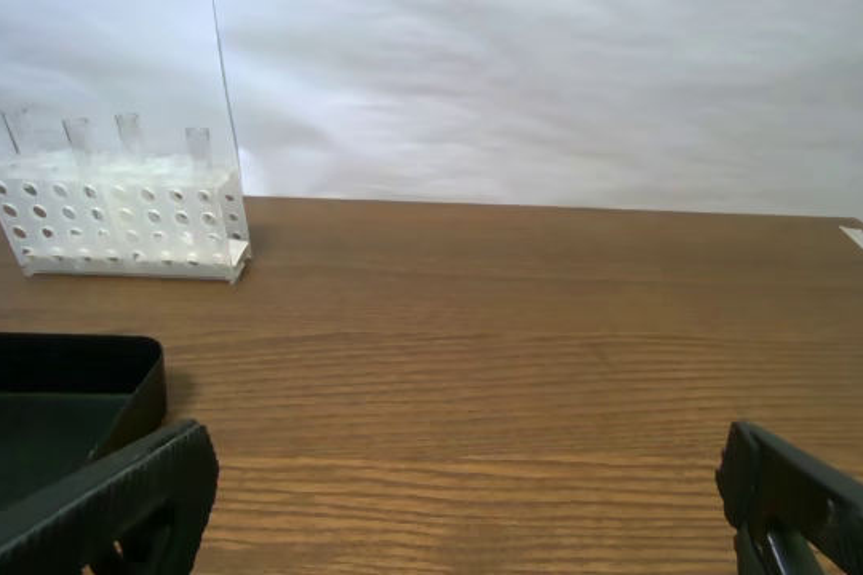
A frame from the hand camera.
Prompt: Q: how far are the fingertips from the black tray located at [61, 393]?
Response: About 0.346 m straight-line.

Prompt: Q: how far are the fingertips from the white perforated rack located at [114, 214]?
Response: About 0.441 m straight-line.

